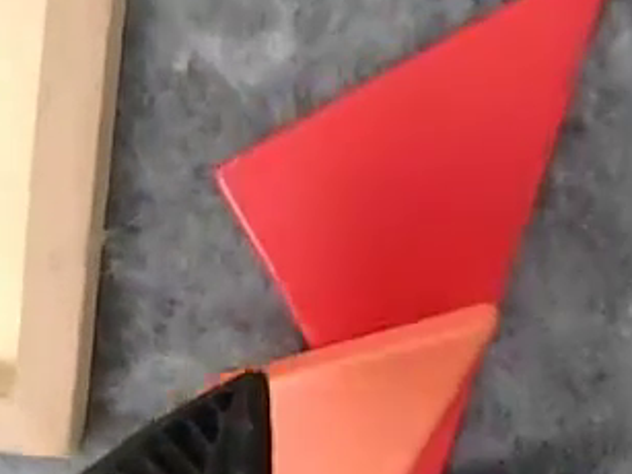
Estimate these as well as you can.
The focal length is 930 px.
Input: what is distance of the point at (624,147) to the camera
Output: I'd say 14.8 centimetres.
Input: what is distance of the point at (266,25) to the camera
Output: I'd say 14.7 centimetres.
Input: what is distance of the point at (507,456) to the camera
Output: I'd say 15.7 centimetres.
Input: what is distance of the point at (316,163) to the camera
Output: I'd say 14.6 centimetres.
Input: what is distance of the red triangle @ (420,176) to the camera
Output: I'd say 14.6 centimetres.
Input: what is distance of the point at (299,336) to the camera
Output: I'd say 15.5 centimetres.
